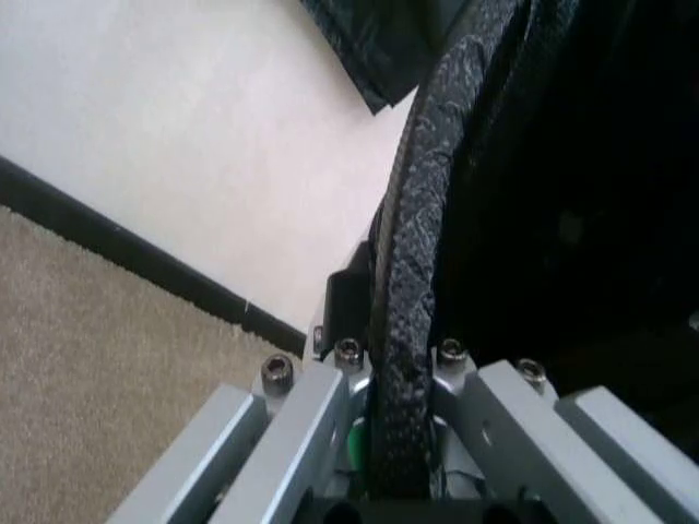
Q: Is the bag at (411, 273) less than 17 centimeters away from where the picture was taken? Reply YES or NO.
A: YES
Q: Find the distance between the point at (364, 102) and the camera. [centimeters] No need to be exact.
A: 50 centimeters
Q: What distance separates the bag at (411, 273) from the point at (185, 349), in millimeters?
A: 573 millimeters
